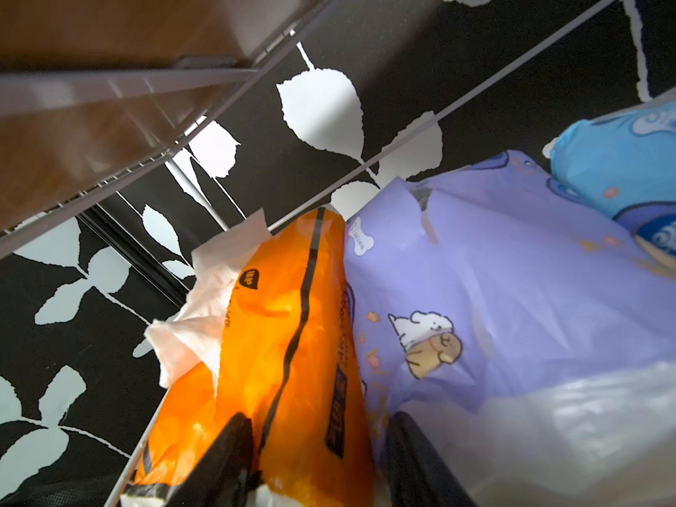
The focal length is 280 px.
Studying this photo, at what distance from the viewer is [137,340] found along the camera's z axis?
0.54 metres

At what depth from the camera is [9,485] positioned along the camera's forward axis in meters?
0.37

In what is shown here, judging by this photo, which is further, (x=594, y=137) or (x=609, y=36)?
(x=609, y=36)

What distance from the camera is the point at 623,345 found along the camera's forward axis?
7.0 cm

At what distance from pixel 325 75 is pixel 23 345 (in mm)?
591

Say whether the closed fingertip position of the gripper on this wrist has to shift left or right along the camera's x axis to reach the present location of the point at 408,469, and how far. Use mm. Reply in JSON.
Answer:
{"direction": "right", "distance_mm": 24}

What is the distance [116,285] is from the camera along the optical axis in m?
0.53

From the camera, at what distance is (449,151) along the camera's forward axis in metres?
0.29

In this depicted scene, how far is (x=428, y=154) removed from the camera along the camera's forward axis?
296mm

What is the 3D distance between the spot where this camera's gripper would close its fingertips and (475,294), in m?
0.06

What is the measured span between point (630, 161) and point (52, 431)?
0.71 meters

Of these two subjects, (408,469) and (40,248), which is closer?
(408,469)

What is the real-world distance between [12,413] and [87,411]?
0.09 m

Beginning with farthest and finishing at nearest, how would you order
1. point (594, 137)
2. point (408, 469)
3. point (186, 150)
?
point (186, 150), point (594, 137), point (408, 469)

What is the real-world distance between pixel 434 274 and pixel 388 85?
0.736 feet

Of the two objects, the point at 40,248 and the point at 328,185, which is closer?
the point at 328,185

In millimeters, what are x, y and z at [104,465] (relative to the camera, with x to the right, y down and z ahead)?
(-409, 345, 454)

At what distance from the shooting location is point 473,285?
3.44 inches

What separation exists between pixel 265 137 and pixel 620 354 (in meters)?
0.34

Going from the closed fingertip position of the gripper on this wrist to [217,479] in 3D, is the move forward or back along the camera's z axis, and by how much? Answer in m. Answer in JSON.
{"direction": "back", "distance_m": 0.034}

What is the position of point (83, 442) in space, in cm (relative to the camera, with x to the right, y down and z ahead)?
(-43.5, 29.9, 44.1)

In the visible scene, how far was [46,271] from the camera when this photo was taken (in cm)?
45.3

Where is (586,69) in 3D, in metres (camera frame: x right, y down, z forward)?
(0.182, -0.126, 0.228)

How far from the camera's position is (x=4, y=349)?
1.296ft

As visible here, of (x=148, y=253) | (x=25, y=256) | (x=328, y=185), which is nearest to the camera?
(x=328, y=185)

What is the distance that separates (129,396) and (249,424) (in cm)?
60.4

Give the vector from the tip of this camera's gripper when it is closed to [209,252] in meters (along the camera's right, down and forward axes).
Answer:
(-0.063, -0.053, 0.054)
